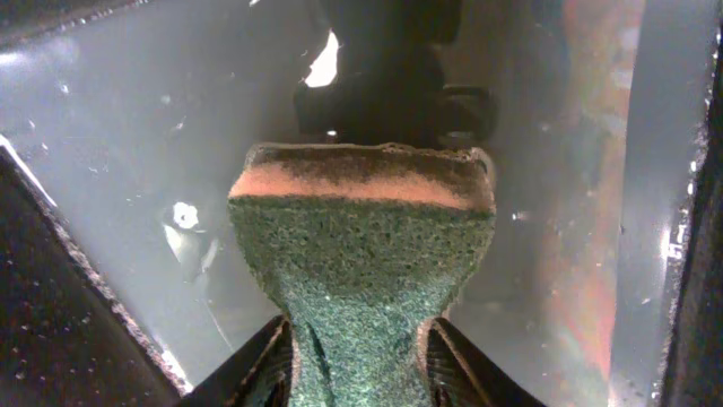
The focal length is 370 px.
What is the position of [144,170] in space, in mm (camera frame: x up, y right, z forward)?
(9, -58, 99)

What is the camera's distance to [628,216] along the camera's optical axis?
9.6 cm

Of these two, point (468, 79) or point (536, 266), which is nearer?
point (468, 79)

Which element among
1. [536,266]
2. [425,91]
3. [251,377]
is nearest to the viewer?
[251,377]

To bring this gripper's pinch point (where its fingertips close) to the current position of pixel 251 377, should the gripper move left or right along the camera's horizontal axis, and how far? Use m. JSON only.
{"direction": "left", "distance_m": 0.019}

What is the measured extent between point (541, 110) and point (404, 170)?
3.8cm

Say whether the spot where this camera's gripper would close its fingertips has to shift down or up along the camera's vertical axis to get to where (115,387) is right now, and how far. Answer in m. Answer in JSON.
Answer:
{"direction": "down", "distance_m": 0.028}

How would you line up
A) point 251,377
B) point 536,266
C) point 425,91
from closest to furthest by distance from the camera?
1. point 251,377
2. point 425,91
3. point 536,266

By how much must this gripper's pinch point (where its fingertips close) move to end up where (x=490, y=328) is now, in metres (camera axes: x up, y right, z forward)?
(-0.006, 0.043, 0.024)

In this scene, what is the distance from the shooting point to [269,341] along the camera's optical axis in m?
0.078

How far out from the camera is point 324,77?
0.085m

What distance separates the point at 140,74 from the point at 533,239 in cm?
11.0

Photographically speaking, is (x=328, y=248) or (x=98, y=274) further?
(x=98, y=274)

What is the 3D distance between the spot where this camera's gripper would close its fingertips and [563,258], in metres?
0.062

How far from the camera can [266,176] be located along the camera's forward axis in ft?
0.248

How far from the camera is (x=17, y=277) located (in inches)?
3.98

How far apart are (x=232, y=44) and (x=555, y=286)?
4.31 inches

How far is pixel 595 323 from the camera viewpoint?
4.49 inches

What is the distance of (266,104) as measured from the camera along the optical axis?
0.291 feet

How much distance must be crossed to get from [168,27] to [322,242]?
0.195ft

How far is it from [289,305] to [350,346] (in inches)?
0.72

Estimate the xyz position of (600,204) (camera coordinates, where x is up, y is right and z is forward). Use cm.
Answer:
(-0.1, 6.3, 9.5)

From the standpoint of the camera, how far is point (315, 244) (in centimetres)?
7.5

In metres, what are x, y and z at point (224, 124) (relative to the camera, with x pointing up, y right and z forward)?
(0.019, -0.034, 0.092)

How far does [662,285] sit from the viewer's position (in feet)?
0.342

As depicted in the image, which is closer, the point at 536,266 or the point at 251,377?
the point at 251,377

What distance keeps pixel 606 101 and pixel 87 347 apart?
16.2 centimetres
